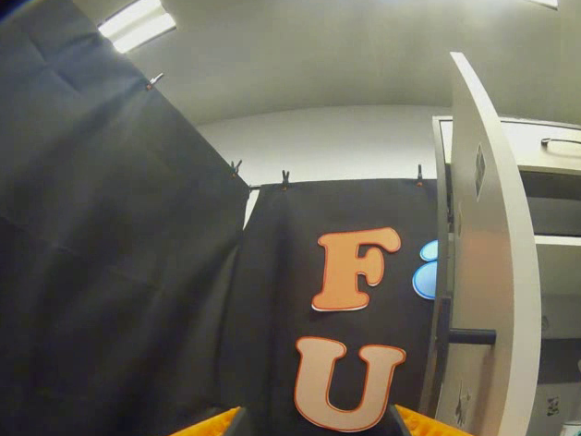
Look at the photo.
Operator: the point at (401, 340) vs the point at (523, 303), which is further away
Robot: the point at (401, 340)
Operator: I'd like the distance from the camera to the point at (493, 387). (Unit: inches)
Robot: 3 inches
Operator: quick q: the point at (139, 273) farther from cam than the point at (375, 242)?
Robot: no
